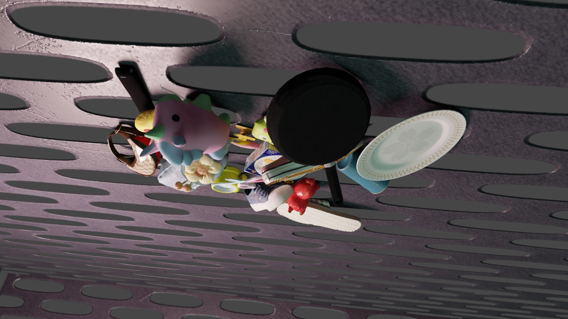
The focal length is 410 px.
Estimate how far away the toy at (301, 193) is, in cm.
112.6
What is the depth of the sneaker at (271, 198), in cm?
113.3
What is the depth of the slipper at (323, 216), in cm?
128.4
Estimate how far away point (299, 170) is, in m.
0.87
